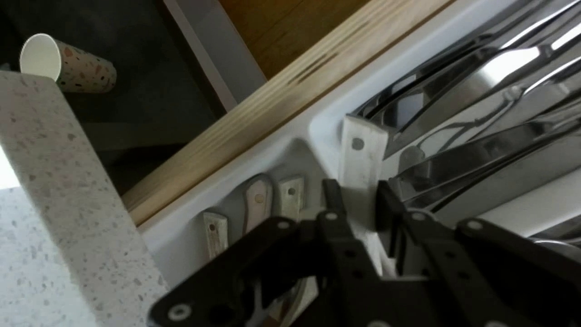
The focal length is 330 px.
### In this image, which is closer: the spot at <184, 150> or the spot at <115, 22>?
The spot at <184, 150>.

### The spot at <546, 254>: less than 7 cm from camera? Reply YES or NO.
NO.

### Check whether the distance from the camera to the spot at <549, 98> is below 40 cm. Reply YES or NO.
YES.

